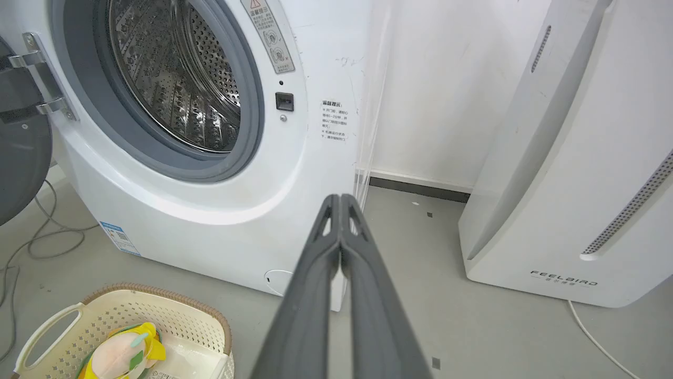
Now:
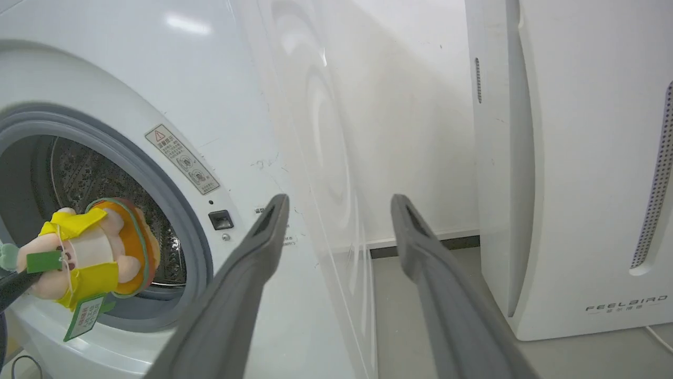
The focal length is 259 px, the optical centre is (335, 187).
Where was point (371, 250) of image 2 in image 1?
[371, 178]
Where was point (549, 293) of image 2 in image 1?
[509, 251]
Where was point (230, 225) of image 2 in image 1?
[291, 109]
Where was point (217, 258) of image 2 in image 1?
[268, 135]
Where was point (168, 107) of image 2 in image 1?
out of view
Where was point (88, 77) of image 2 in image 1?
out of view
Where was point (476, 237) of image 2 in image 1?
[466, 194]
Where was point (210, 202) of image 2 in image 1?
[280, 82]
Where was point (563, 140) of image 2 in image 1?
[587, 130]
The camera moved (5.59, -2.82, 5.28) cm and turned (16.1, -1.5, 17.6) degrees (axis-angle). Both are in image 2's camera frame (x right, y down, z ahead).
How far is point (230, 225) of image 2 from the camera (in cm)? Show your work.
Match in image 1: (291, 109)
Lens distortion: small
With the camera's turn undone = (291, 109) rotated by (-16.1, 1.5, -17.6) degrees = (290, 198)
Parallax in x = 290 − 230 = 60 px
Pixels from centre = 290 − 335 = -45 px
Depth = (focal length × move right − pixels from centre × move ahead) ÷ parallax = (259 × 5.59 − (-45) × 5.28) ÷ 60 = (1447.81 − (-237.6)) ÷ 60 = 1685.41 ÷ 60 = 28.1 cm
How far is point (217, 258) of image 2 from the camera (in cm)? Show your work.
Match in image 1: (268, 135)
Lens distortion: small
With the camera's turn undone = (268, 135) rotated by (-16.1, 1.5, -17.6) degrees = (274, 229)
Parallax in x = 274 − 217 = 57 px
Pixels from centre = 274 − 335 = -61 px
Depth = (focal length × move right − pixels from centre × move ahead) ÷ parallax = (259 × 5.59 − (-61) × 5.28) ÷ 57 = (1447.81 − (-322.08)) ÷ 57 = 1769.89 ÷ 57 = 31.1 cm
